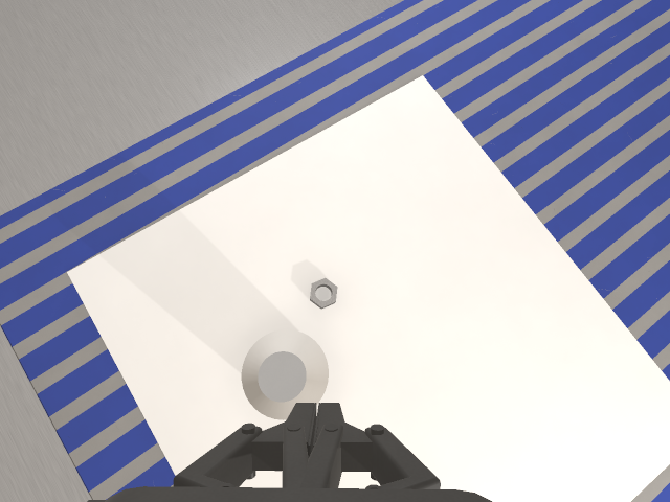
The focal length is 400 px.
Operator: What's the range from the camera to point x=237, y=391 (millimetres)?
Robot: 371 mm
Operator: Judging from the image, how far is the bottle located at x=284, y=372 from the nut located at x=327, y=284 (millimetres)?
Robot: 151 mm
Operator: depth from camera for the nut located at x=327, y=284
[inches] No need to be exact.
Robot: 15 in
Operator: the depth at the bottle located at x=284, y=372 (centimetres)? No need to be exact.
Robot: 25 cm
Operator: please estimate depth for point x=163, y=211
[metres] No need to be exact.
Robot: 0.41 m
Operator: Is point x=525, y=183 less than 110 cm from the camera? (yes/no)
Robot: Yes
